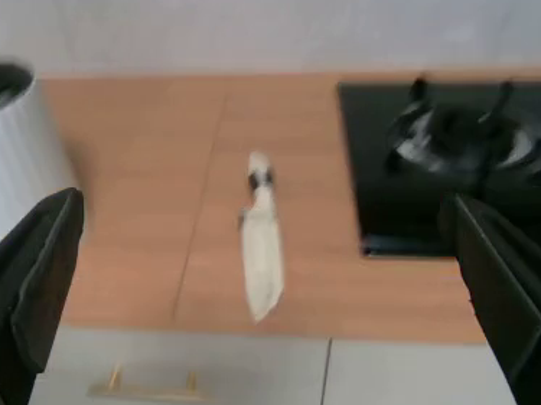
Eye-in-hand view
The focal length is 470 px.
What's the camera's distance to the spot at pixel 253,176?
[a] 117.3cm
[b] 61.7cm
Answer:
b
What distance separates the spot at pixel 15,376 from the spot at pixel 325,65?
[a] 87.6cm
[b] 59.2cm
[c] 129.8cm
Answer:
a
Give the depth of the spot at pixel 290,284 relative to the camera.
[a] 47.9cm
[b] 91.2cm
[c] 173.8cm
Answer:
a
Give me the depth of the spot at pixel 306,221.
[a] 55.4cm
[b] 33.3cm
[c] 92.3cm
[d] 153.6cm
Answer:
a
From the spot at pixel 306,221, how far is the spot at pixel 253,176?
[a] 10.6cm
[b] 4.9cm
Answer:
a
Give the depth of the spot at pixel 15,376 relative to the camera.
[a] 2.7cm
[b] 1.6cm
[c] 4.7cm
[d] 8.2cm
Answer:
d
